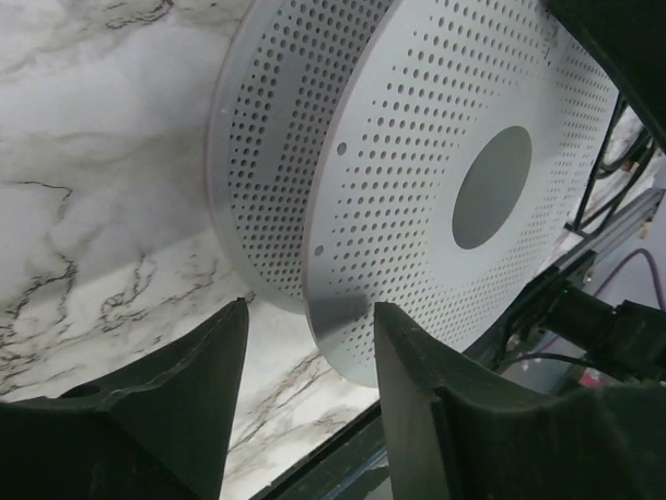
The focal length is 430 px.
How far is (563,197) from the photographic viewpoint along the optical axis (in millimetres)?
233

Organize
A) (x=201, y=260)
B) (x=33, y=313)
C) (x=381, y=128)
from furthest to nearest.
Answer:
1. (x=201, y=260)
2. (x=33, y=313)
3. (x=381, y=128)

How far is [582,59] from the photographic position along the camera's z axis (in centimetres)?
17.3

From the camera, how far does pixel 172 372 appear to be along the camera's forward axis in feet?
0.271

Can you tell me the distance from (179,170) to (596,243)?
1.919 feet

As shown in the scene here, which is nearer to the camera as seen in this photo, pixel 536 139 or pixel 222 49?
pixel 222 49

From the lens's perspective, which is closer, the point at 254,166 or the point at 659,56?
the point at 659,56

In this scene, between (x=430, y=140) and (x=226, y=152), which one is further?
(x=226, y=152)

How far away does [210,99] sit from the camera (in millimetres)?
153

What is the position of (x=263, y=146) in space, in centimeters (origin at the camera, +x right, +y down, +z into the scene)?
(-2.8, -4.1, 17.1)

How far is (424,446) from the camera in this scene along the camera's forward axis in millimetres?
73

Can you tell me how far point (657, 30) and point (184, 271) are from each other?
0.594ft

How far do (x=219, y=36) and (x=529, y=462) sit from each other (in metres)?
0.151

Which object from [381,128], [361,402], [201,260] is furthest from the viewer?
[361,402]

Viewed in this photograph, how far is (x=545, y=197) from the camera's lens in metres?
0.217

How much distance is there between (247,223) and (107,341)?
73mm

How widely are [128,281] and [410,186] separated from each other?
112mm

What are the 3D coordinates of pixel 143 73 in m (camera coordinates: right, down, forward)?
(-0.060, -0.056, 0.136)

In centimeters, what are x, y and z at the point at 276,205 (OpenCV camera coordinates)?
(-2.5, -2.0, 18.9)

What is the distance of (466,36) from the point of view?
0.409 ft

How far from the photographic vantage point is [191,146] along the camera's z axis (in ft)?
0.513

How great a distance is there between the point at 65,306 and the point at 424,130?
13.8 centimetres

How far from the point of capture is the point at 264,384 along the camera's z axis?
0.247 metres
